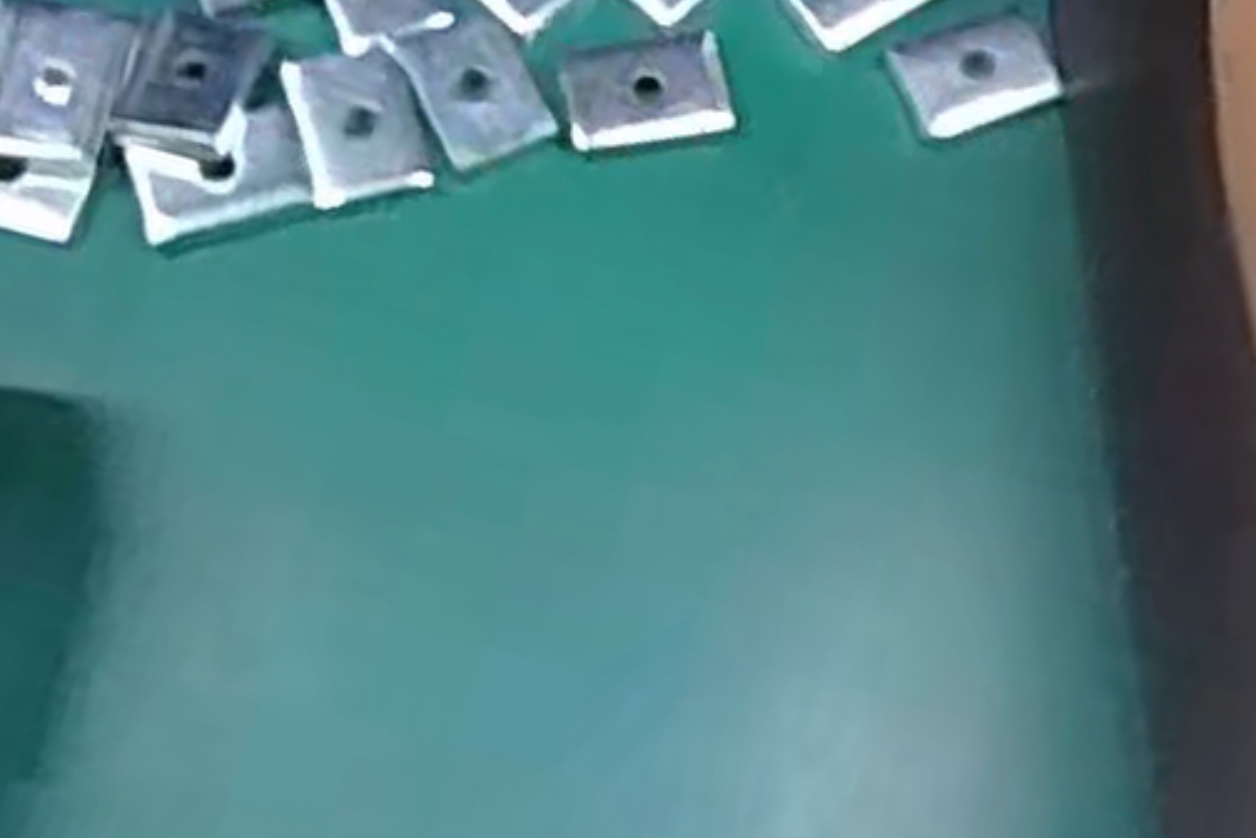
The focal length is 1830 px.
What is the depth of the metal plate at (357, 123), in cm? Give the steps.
Edges: (335, 53), (377, 202)
Real span ~ 2.7 cm
Apparent span = sqrt((377 - 335)**2 + (202 - 53)**2) = 155 px
Distance = focal length * real span / apparent span = 1830 * 2.7 / 155 = 31.9 cm
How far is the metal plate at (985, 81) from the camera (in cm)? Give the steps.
Edges: (903, 101), (1050, 53)
Real span ~ 2.8 cm
Apparent span = sqrt((1050 - 903)**2 + (101 - 53)**2) = 155 px
Distance = focal length * real span / apparent span = 1830 * 2.8 / 155 = 33.1 cm
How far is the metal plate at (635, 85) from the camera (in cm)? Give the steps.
Edges: (560, 109), (726, 76)
Real span ~ 3.0 cm
Apparent span = sqrt((726 - 560)**2 + (109 - 76)**2) = 169 px
Distance = focal length * real span / apparent span = 1830 * 3.0 / 169 = 32.5 cm
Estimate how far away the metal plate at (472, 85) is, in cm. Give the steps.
Edges: (440, 22), (510, 162)
Real span ~ 2.7 cm
Apparent span = sqrt((510 - 440)**2 + (162 - 22)**2) = 157 px
Distance = focal length * real span / apparent span = 1830 * 2.7 / 157 = 31.5 cm
